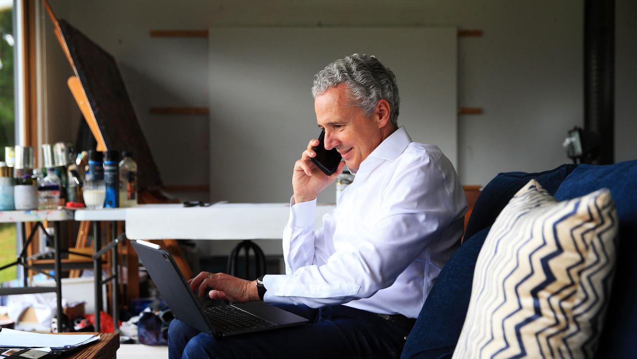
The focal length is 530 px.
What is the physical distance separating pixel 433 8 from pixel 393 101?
12.4 feet

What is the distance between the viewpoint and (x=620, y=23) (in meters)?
5.07

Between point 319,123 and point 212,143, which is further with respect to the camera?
point 212,143

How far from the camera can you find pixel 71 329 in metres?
2.91

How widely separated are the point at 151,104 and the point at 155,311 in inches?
101

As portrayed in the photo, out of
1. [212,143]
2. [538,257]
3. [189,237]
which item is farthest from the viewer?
[212,143]

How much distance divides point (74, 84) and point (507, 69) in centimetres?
376

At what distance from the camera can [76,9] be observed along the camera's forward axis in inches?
191

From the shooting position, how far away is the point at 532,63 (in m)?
5.03

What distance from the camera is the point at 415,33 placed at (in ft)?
16.1

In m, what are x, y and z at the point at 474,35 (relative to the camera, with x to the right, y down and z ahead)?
(1.47, -1.36, 4.98)

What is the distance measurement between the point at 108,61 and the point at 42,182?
1.99 meters

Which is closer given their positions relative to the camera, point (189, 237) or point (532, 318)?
point (532, 318)

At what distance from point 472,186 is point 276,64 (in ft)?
7.16

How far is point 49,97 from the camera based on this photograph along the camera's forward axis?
4184mm

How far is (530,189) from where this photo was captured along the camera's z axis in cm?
86

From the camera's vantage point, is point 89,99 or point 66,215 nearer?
point 66,215

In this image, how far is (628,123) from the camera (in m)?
5.07

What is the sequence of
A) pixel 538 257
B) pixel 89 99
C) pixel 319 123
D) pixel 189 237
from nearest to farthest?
pixel 538 257, pixel 319 123, pixel 189 237, pixel 89 99

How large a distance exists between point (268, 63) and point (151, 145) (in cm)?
135

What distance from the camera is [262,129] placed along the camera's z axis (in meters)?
4.97

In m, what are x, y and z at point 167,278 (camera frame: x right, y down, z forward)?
(-0.36, 0.23, 1.25)

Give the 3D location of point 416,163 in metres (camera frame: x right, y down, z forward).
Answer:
(0.25, -0.04, 1.32)
